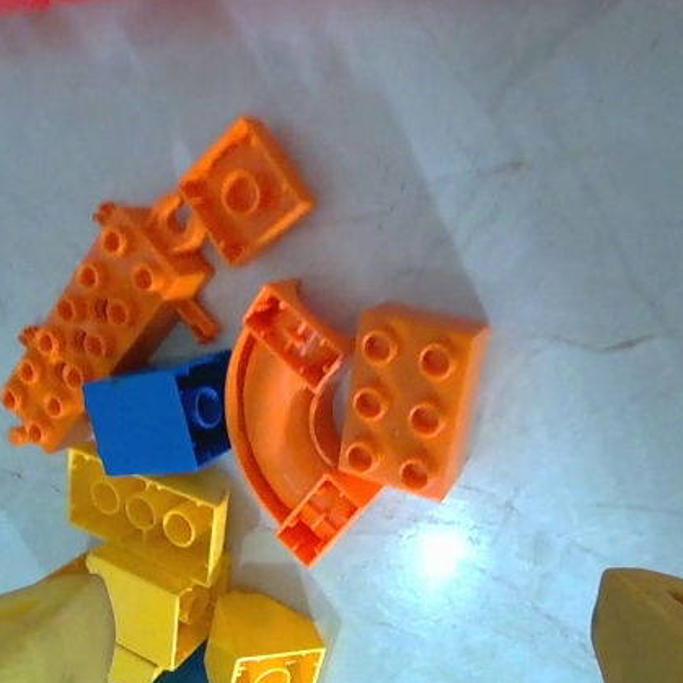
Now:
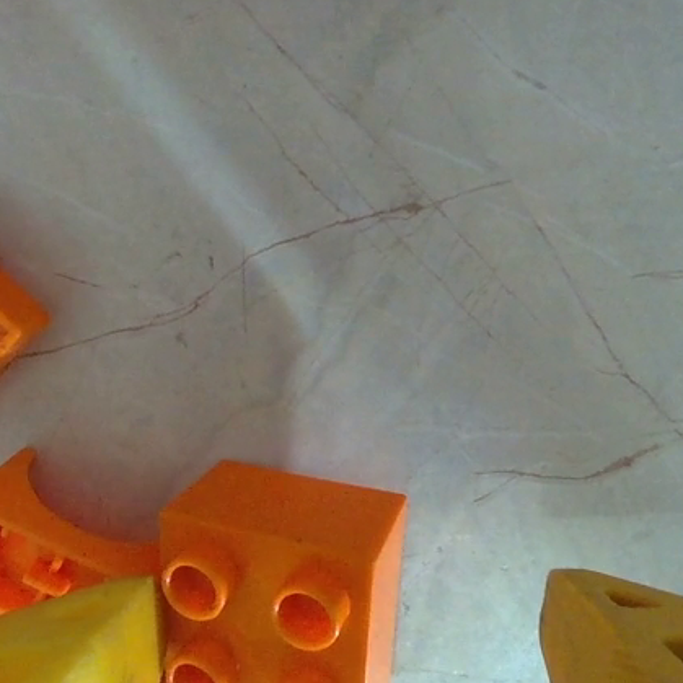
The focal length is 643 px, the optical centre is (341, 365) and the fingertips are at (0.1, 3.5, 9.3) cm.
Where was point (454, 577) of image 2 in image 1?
[510, 402]
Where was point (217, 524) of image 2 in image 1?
[391, 317]
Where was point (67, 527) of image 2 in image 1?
[310, 311]
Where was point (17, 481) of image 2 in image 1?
[289, 287]
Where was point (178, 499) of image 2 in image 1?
[369, 309]
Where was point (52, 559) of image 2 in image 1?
[299, 325]
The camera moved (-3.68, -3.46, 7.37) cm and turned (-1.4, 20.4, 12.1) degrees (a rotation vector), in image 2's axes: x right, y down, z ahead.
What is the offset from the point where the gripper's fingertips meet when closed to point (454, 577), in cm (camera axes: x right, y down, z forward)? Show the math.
Match in image 1: (510, 402)
Lens distortion: small
Without the rotation = (510, 402) rotated by (1.4, -20.4, -12.1) degrees = (281, 374)
Disparity in y = 374 − 577 = -203 px
Pixels from centre = 374 − 365 = 9 px
Depth = (focal length × move down − pixels from centre × move ahead) ÷ disparity = (643 × (-3.46) − 9 × 7.37) ÷ (-203) = (-2224.78 − 66.33) ÷ (-203) = -2291.11 ÷ (-203) = 11.3 cm
Right of the camera = (x − centre x) × depth ÷ focal length = (454 − 341) × 11.3 ÷ 643 = 2.0 cm
Down from the camera = (y − centre y) × depth ÷ focal length = (577 − 365) × 11.3 ÷ 643 = 3.7 cm
From the fingertips = (right, down, depth) − fingertips = (2.0, 3.7, 11.3) − (0.1, 3.5, 9.3) = (1.9, 0.2, 2.0) cm
Between the fingers? no
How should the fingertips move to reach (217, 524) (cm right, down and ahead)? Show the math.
Match in image 1: (391, 317)
Lens distortion: small
Without the rotation = (391, 317) rotated by (1.4, -20.4, -12.1) degrees = (145, 314)
Disparity in y = 314 − 524 = -210 px
Pixels from centre = 314 − 365 = -51 px
Depth = (focal length × move down − pixels from centre × move ahead) ÷ disparity = (643 × (-3.46) − (-51) × 7.37) ÷ (-210) = (-2224.78 − (-375.87)) ÷ (-210) = -1848.91 ÷ (-210) = 8.8 cm
Right of the camera = (x − centre x) × depth ÷ focal length = (217 − 341) × 8.8 ÷ 643 = -1.7 cm
Down from the camera = (y − centre y) × depth ÷ focal length = (524 − 365) × 8.8 ÷ 643 = 2.2 cm
From the fingertips = (right, down, depth) − fingertips = (-1.7, 2.2, 8.8) − (0.1, 3.5, 9.3) = (-1.8, -1.3, -0.5) cm
Between the fingers? maybe
